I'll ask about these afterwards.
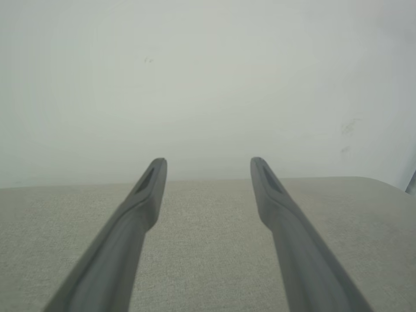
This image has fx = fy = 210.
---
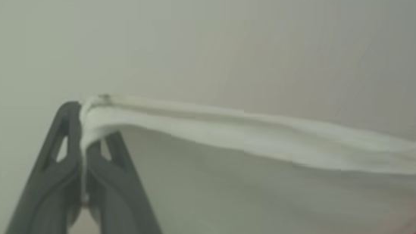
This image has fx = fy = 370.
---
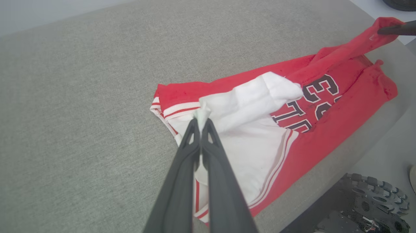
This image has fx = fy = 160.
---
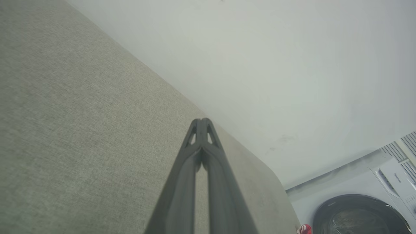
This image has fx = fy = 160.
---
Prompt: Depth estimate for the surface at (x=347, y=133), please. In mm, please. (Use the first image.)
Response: 801 millimeters

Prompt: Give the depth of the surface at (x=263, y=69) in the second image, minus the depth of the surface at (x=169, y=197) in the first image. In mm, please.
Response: -105 millimeters

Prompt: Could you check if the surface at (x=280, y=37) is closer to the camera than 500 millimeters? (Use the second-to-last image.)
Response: Yes

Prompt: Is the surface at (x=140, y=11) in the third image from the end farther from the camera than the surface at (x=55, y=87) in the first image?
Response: No

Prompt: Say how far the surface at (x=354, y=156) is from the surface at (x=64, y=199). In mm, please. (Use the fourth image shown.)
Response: 1379 millimeters

